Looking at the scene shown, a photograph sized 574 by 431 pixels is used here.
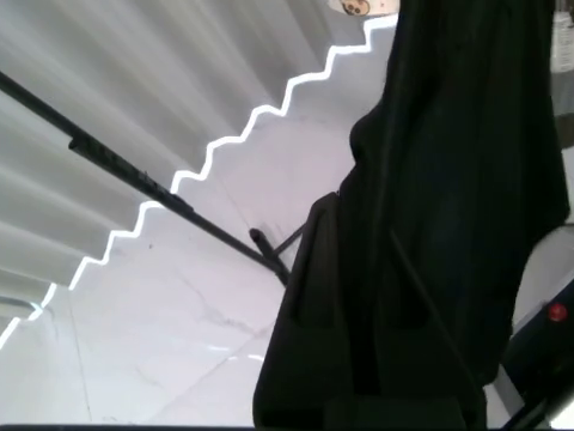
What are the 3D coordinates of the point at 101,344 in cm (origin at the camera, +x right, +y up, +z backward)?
(-64.4, -45.0, -137.0)

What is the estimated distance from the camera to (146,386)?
1225 millimetres

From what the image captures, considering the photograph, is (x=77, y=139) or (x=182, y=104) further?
(x=182, y=104)

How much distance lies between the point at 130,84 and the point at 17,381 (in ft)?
3.756

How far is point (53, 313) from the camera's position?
151.9 cm

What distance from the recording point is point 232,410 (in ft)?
3.535

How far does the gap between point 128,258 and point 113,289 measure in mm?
124

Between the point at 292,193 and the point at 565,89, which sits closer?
the point at 565,89

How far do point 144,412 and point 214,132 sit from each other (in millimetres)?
968

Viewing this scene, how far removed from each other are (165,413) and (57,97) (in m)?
0.970

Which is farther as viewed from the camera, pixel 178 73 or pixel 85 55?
pixel 178 73

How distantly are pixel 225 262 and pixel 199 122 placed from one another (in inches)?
20.45

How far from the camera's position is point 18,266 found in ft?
4.578

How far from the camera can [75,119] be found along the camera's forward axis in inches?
46.73

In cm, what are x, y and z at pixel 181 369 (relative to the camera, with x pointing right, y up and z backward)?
(-32.3, -47.6, -120.2)

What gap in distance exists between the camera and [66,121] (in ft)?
1.872

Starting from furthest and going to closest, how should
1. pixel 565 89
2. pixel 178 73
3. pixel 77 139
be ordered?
pixel 178 73, pixel 565 89, pixel 77 139

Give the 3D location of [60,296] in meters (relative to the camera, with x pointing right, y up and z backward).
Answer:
(-0.880, -0.317, -1.544)

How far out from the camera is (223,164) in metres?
1.504

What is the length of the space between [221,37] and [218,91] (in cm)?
18.3

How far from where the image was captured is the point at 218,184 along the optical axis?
1473mm

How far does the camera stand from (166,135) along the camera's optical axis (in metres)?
1.377

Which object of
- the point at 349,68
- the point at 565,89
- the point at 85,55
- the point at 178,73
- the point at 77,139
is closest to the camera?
the point at 77,139
